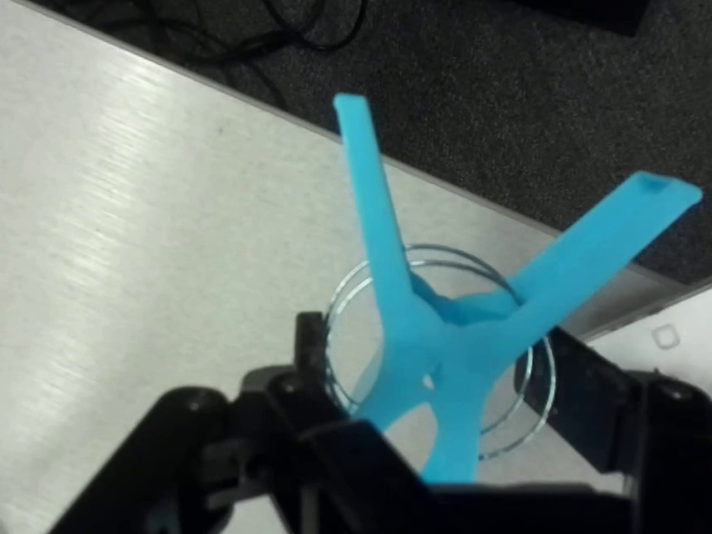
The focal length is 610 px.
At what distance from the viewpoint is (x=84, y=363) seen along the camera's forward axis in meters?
0.27

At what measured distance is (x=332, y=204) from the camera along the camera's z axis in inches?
9.77

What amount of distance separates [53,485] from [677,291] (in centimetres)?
27.8

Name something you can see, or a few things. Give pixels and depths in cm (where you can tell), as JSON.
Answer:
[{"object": "badge", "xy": [697, 335], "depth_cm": 22.3}, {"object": "peg", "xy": [442, 348]}]

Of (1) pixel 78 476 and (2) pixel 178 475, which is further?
(1) pixel 78 476

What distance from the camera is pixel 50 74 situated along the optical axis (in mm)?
250

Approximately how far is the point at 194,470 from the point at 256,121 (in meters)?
0.17

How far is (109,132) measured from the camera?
251mm

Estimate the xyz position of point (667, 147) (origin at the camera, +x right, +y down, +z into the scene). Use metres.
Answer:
(0.446, -0.172, 0.924)

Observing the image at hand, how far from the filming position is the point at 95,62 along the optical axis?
0.25 metres

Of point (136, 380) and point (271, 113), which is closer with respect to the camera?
point (271, 113)

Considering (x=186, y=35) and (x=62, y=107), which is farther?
(x=186, y=35)

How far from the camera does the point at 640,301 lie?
23.8cm

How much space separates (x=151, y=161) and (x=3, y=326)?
0.341 feet

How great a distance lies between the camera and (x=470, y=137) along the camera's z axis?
96.9 cm

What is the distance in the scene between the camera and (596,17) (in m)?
0.90

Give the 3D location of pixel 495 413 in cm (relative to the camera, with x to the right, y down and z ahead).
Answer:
(5.7, 6.0, 25.7)

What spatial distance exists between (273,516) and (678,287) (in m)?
0.19
